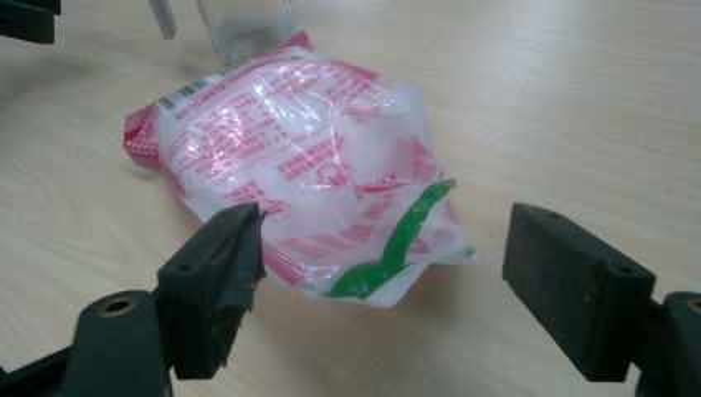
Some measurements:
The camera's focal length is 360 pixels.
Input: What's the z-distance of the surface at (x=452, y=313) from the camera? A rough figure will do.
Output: 16 cm.
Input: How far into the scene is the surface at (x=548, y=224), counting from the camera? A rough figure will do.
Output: 8 cm.
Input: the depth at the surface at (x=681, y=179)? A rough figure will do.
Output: 19 cm.
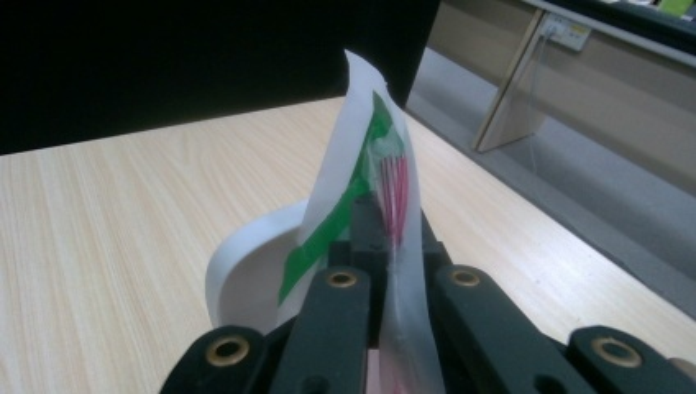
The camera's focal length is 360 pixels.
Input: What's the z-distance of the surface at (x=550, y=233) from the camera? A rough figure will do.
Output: 44 cm.
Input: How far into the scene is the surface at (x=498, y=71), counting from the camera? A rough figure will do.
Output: 164 cm.
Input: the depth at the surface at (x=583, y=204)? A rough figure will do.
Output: 172 cm.
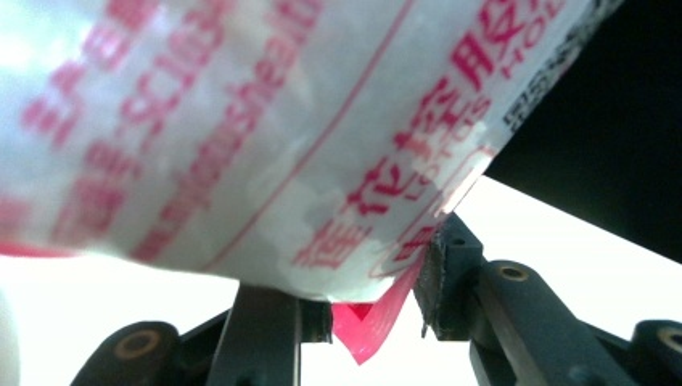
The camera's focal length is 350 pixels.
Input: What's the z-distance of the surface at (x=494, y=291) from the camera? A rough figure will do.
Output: 7 cm.
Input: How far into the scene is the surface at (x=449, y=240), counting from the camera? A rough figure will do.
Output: 8 cm.
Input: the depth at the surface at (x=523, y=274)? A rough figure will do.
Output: 7 cm.
